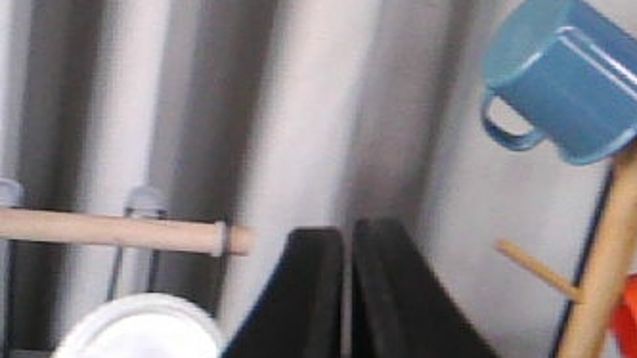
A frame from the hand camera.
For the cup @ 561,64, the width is nine centimetres.
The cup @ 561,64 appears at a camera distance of forty-seven centimetres.
